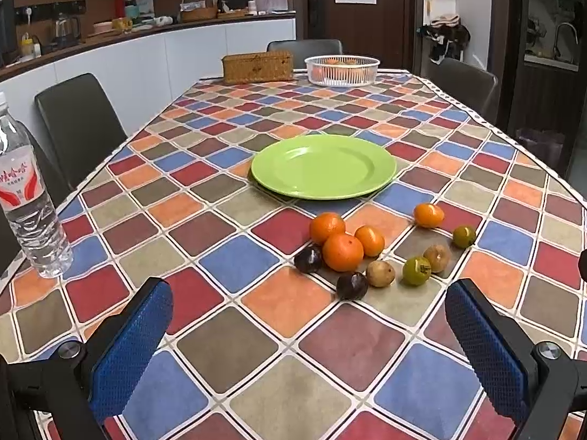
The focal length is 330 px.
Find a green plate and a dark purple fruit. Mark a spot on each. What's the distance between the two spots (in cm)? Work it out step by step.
Green plate: at (311, 166), depth: about 52.4 cm
Dark purple fruit: at (353, 286), depth: about 28.8 cm
Gap in the image plane: about 12.6 cm
Depth gap = 52.4 - 28.8 = 23.6 cm
Straight-line distance = sqrt(gap in the image plane^2 + depth gap^2) = sqrt(12.6^2 + 23.6^2) = 26.8 cm
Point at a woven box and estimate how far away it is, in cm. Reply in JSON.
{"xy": [269, 67], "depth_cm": 111.9}
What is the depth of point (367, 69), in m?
1.03
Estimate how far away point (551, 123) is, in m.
2.01
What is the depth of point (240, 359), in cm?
23.8
